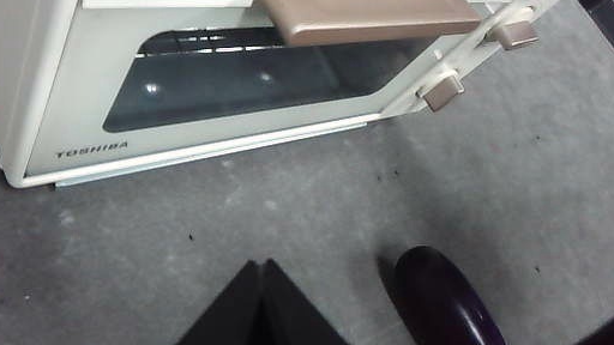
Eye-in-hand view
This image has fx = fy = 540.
jaw tip to the glossy dark-purple eggplant distance - 305 millimetres.
